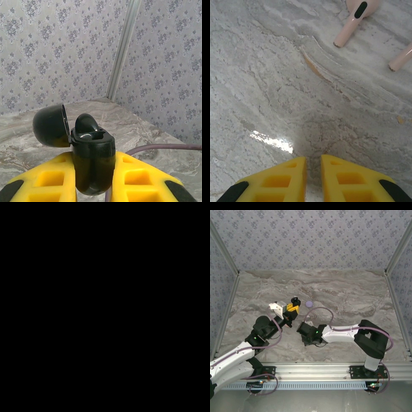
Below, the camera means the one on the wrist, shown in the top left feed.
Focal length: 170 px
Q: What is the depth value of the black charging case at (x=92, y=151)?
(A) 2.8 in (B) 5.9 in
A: A
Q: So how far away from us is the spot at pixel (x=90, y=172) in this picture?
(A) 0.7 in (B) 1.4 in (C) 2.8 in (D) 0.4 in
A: C
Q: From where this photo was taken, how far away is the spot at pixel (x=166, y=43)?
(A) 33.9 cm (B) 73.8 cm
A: B
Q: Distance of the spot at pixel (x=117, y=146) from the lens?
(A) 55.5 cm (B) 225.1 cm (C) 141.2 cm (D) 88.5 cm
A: A
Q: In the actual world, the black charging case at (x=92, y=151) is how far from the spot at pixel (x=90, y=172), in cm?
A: 1.0 cm
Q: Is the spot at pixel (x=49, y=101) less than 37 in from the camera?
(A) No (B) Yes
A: B
